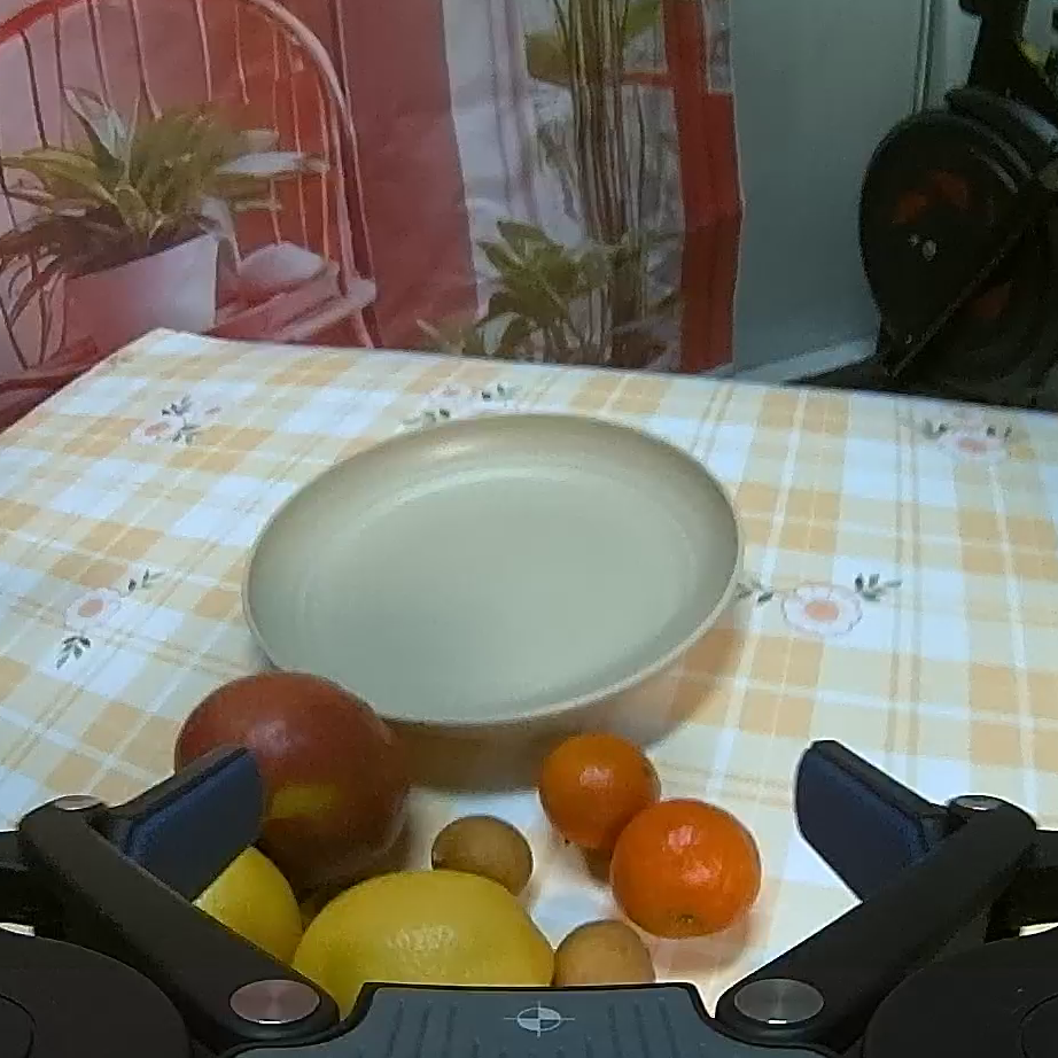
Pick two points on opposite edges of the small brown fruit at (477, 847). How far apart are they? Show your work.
True size ≈ 3.0 cm
Edge pixels: (438, 834), (534, 866)
Size in the image = √((534 - 438)² + (866 - 834)²) = 101 px
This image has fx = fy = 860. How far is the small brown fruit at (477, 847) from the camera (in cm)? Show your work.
Depth = focal length × true size / size in the image = 860 × 3.0 / 101 = 25.5 cm
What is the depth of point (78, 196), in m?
0.60
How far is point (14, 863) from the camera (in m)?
0.08
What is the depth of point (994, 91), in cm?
100.7
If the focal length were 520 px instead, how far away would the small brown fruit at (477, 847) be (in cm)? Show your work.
Depth = focal length × true size / size in the image = 520 × 3.0 / 101 = 15.4 cm
